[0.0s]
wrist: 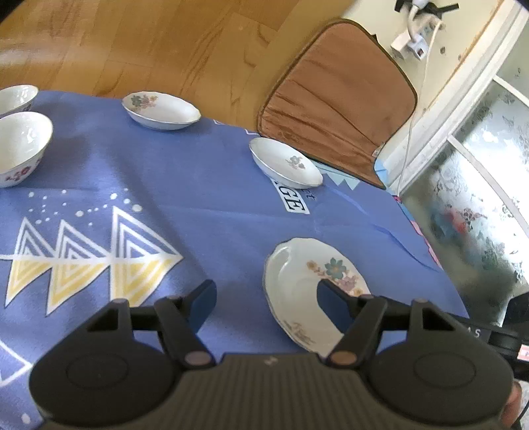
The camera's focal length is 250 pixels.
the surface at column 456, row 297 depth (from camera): 371 mm
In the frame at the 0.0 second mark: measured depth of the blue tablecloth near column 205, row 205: 227 mm
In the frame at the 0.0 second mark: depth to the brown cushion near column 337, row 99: 465 mm
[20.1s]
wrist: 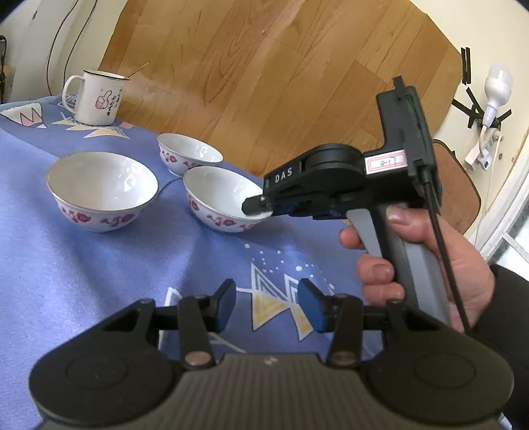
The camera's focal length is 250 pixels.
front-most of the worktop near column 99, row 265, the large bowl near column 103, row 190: the worktop
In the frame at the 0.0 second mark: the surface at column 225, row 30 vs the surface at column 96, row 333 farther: the surface at column 225, row 30
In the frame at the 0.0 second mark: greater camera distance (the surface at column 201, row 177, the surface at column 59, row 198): the surface at column 201, row 177
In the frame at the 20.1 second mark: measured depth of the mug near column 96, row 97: 272 mm
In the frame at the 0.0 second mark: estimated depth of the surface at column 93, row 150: 191 mm
